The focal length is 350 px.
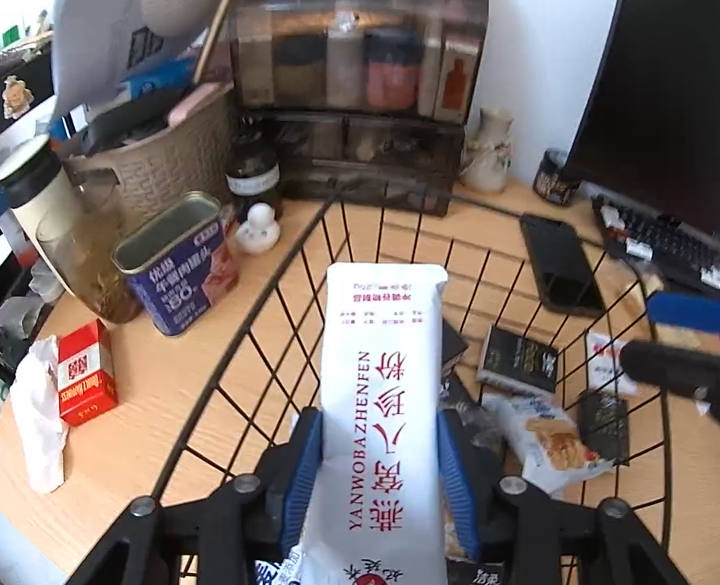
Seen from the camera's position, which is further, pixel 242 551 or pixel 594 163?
pixel 594 163

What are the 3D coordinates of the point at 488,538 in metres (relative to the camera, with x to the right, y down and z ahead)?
(0.027, 0.052, 0.058)

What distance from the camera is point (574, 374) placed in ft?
0.864

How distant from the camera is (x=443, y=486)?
0.103 metres

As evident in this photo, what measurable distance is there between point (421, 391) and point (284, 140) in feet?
1.056

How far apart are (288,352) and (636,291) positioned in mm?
371

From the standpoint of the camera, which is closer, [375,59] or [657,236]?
[375,59]

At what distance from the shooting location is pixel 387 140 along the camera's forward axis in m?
0.339

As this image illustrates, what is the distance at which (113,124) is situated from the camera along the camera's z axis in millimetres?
224

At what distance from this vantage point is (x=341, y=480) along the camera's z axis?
104 mm

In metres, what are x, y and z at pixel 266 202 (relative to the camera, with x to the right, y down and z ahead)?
(-0.097, -0.095, 0.351)

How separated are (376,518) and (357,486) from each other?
13 mm

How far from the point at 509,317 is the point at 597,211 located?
0.256m

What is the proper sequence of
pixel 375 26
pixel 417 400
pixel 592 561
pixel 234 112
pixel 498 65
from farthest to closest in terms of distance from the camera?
pixel 498 65, pixel 234 112, pixel 375 26, pixel 417 400, pixel 592 561

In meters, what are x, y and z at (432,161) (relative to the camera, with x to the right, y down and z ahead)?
(0.074, -0.138, 0.348)

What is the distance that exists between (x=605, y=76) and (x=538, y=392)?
28.5 centimetres

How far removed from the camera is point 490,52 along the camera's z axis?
13.79 inches

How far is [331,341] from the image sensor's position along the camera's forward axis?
13.1 cm

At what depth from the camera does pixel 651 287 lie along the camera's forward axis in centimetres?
31.2

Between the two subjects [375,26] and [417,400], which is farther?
[375,26]

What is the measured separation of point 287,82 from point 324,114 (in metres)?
0.052

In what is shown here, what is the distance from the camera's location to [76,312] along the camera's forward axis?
0.298 meters

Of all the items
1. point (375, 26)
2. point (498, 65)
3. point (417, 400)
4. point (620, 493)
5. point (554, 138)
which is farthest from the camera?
point (554, 138)
